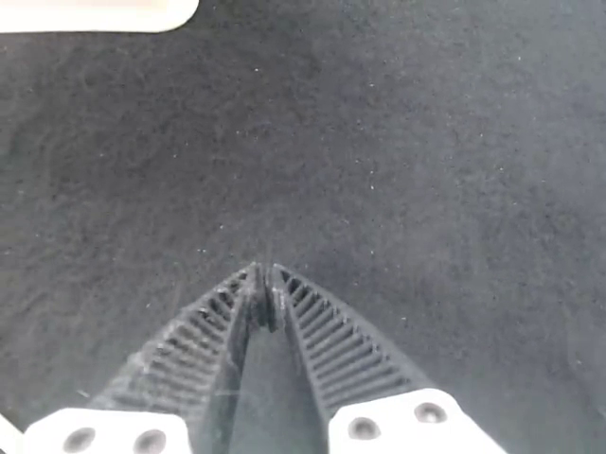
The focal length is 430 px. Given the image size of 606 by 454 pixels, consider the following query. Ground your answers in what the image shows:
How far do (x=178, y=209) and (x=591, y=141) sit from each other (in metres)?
0.17

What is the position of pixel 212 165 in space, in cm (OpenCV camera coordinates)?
(-3.3, -2.1, 16.4)

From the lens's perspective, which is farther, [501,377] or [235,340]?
[501,377]

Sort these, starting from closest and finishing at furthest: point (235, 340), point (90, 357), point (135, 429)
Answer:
point (135, 429) < point (235, 340) < point (90, 357)

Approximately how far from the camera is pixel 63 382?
5.50 inches

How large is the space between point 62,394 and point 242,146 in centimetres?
10.5

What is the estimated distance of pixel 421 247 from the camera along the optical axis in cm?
16.0

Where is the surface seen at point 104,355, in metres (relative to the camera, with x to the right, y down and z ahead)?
(-0.064, 0.044, 0.143)

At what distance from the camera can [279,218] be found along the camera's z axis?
0.16 metres

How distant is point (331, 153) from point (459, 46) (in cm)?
7.6

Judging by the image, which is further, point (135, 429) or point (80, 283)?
point (80, 283)

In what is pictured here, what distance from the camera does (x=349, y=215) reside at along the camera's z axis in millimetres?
162

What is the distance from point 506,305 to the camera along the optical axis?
6.14 inches

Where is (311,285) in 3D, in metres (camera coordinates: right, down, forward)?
(0.004, 0.018, 0.119)

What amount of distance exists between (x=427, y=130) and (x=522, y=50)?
59 millimetres

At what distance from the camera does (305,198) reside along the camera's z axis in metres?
0.16

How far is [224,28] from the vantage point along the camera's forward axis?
0.595 feet

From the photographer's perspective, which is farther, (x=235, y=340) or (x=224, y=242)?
(x=224, y=242)

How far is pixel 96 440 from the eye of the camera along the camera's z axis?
0.07 m

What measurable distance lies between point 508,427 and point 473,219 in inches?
2.86

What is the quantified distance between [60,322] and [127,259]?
0.096ft

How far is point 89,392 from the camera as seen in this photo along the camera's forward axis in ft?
0.46

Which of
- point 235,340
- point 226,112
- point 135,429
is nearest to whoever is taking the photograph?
point 135,429
